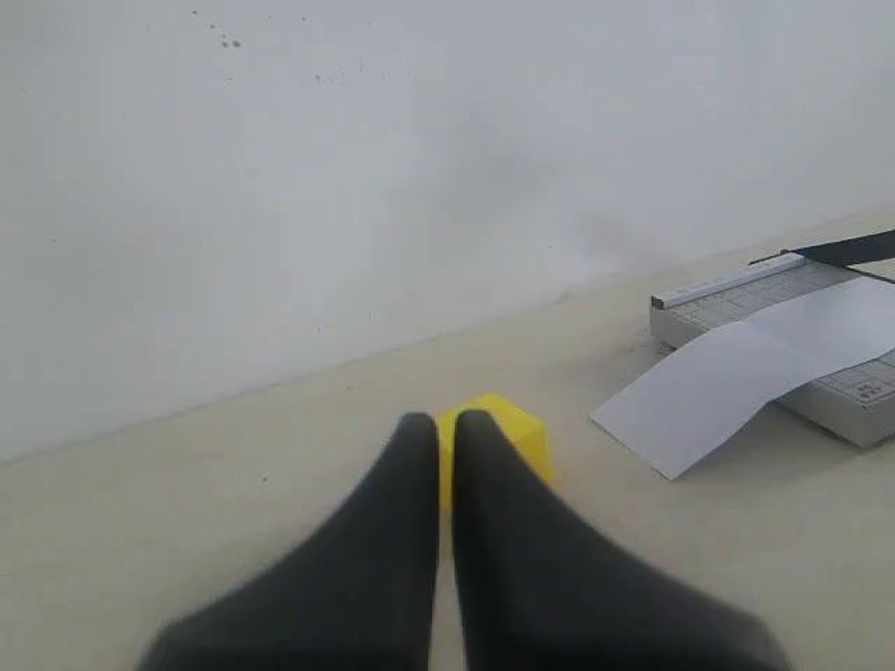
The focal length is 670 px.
After spinning the image a full circle, would the paper seen at (x=694, y=399) lie left or right of centre?
A. right
B. left
=> A
If I add a logo on one half, which half makes it overlap the part of the paper seen at (x=694, y=399), left or right?
A. left
B. right
=> B
